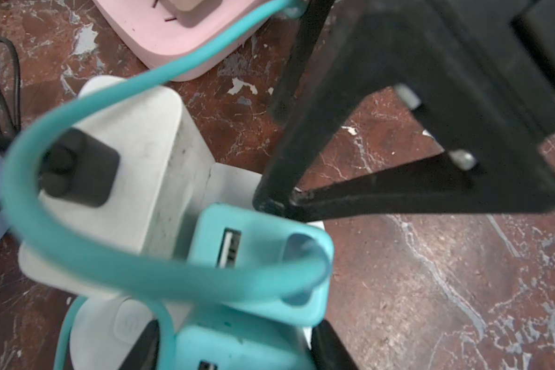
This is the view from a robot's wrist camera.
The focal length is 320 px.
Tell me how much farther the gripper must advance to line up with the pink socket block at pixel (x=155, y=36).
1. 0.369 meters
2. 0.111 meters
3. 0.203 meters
2
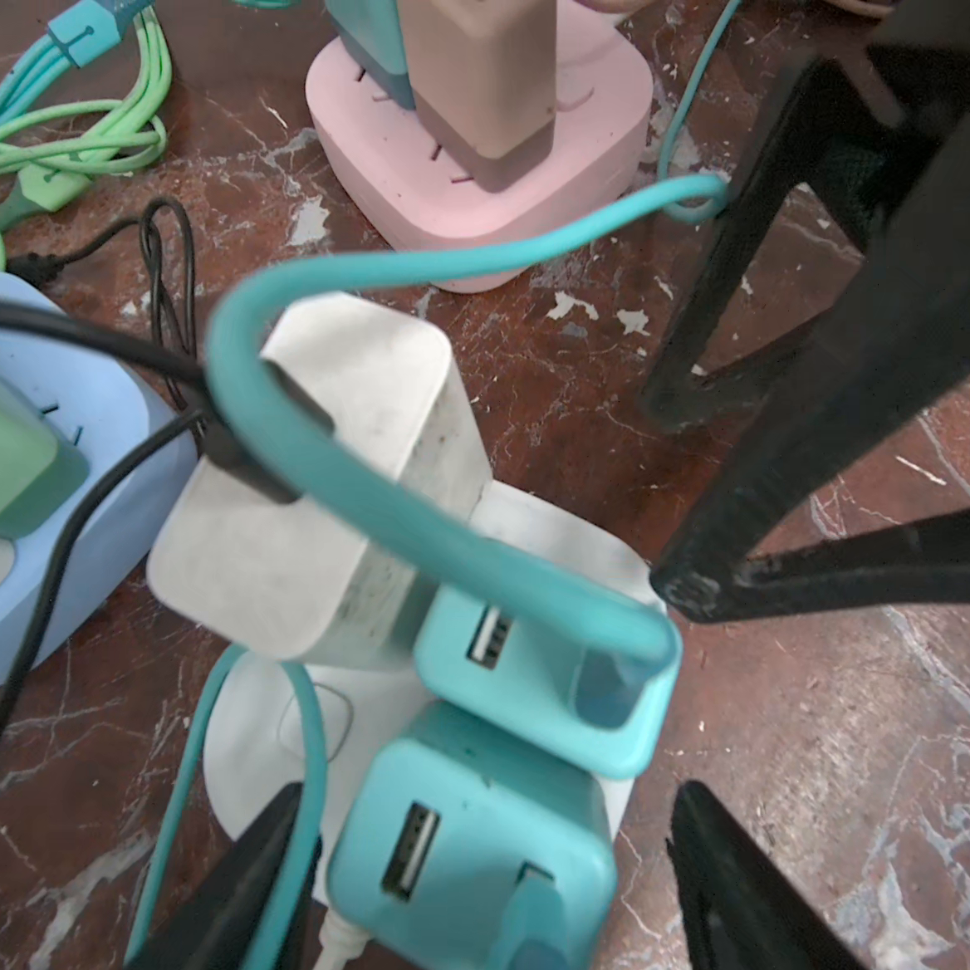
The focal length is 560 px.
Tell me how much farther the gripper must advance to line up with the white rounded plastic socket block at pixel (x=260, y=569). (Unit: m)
0.009 meters.
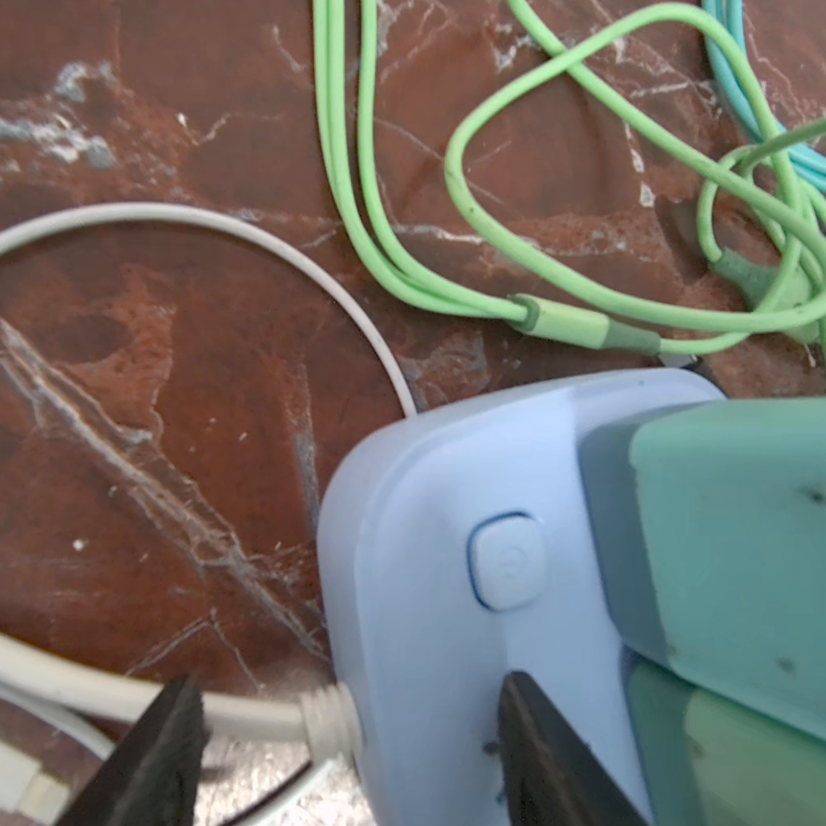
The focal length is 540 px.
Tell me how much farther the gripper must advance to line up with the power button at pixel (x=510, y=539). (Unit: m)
0.014 meters.
